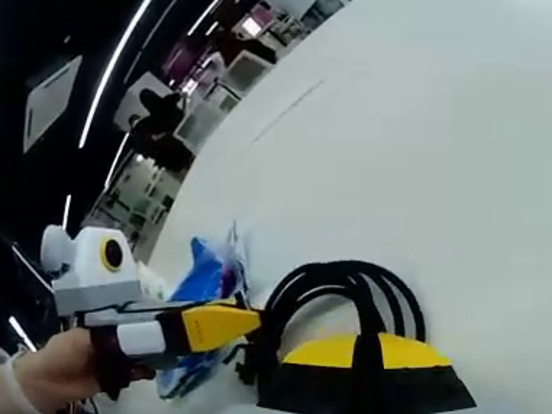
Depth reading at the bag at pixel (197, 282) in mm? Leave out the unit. 325
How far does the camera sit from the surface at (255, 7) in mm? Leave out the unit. 2888
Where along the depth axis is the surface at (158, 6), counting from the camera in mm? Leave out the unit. 4048
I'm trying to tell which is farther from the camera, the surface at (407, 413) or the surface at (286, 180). surface at (286, 180)
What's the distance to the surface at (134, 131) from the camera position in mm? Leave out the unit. 3130
